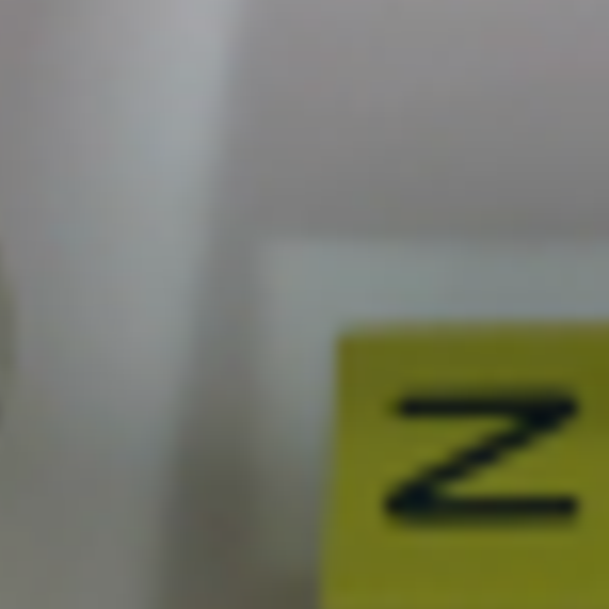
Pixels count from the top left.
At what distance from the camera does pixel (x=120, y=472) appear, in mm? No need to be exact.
I'd say 217mm.

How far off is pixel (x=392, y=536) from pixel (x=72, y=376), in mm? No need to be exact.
Roughly 66mm in a straight line.

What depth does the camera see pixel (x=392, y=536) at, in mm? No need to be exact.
174mm, roughly.

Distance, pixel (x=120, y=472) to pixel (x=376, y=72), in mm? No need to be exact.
roughly 74mm

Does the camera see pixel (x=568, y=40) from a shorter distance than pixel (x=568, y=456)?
No.

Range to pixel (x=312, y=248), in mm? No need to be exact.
About 234mm from the camera.

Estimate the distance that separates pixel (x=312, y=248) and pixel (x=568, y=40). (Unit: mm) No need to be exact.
53mm

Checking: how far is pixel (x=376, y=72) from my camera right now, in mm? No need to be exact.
It's roughly 250mm from the lens.

